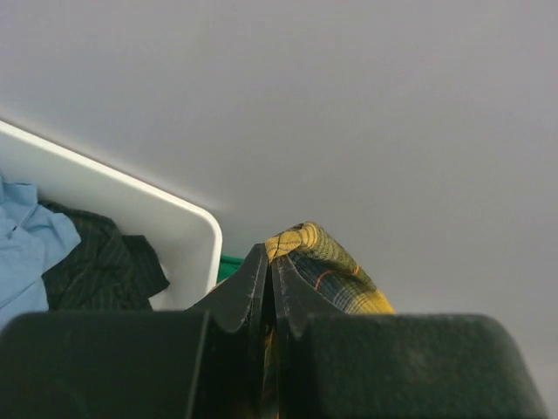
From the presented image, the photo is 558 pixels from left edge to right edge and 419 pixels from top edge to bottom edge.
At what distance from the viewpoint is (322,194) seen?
44.1 centimetres

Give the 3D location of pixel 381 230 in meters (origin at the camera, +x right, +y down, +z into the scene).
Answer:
(0.156, 0.025, 0.486)

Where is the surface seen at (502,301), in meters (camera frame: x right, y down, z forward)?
(0.420, 0.162, 0.615)

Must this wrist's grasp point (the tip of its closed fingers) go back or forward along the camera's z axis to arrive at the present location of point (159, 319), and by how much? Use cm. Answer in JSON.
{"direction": "back", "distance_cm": 11.6}

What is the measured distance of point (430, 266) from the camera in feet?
1.799

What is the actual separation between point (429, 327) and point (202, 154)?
394 mm

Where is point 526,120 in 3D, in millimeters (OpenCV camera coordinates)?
(251, -91, 334)

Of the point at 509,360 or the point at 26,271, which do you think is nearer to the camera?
the point at 509,360

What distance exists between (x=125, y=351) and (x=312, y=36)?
0.311 m

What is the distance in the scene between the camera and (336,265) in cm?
17.0

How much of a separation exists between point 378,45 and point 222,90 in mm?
150

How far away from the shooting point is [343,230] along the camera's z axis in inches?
19.47

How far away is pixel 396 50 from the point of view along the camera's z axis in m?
0.294

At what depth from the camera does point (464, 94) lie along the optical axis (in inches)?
12.56

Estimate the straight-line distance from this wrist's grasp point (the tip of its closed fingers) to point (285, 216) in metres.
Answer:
0.334

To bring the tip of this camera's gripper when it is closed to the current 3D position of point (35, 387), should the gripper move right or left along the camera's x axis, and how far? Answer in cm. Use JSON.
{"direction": "left", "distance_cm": 1.9}

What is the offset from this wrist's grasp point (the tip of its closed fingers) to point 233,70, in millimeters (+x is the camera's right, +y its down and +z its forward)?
(-35, -152, 172)

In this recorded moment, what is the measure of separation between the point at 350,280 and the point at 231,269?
1.314 feet

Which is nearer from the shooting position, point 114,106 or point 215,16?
point 215,16

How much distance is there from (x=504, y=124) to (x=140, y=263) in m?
0.498

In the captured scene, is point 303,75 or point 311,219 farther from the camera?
point 311,219

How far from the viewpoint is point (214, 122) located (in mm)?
369

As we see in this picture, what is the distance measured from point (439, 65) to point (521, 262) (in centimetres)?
38.4

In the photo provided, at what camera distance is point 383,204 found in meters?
0.447

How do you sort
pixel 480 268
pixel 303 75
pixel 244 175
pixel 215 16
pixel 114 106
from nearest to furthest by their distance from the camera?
pixel 215 16 → pixel 303 75 → pixel 114 106 → pixel 244 175 → pixel 480 268

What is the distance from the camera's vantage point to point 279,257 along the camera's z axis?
126 millimetres

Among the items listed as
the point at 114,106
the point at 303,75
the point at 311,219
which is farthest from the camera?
the point at 311,219
